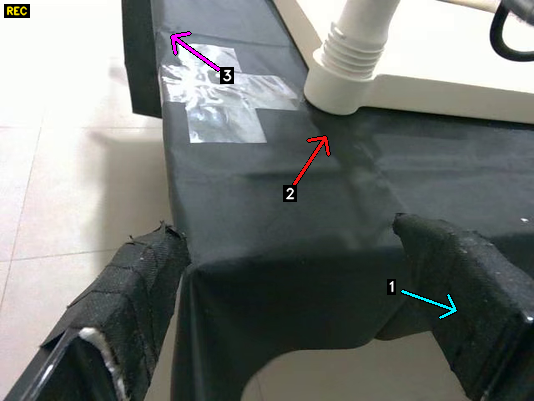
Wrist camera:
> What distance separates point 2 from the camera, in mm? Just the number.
249
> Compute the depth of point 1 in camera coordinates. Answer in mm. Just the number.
75
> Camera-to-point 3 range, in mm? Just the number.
302
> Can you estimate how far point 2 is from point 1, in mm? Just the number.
187
